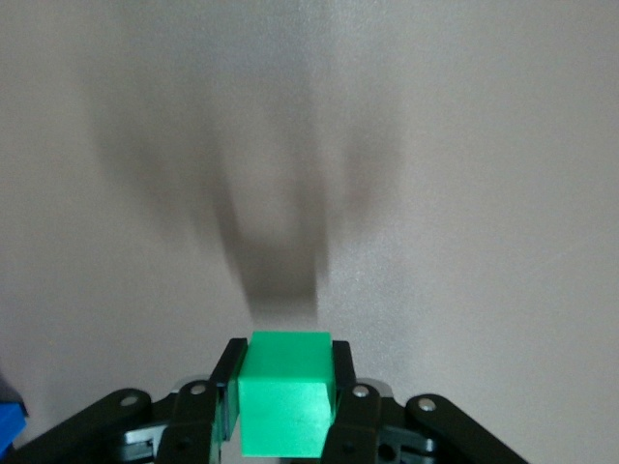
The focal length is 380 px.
1. distance from the surface at <354, 289> to the surface at <455, 132> (millimetres)?
93
2. Give me the depth of the surface at <368, 127>. (Unit: millimetres)
174
3. Tell me how far into the scene the surface at <470, 225> sits, measured from the camera. (Unit: millimetres)
190
4. whats closer to the camera the surface at <559, 275> or the surface at <459, 96>
surface at <459, 96>
5. What's the depth to the surface at <354, 289> (millimetres)?
203
6. what depth is the surface at <523, 311> at
(Unit: millimetres)
205
7. I'd like to know the distance between the surface at <559, 275> and the surface at <459, 96>. (Unit: millimetres)
110
8. How far off is the surface at <455, 132> from whoever took this picture (millimetres)?
174
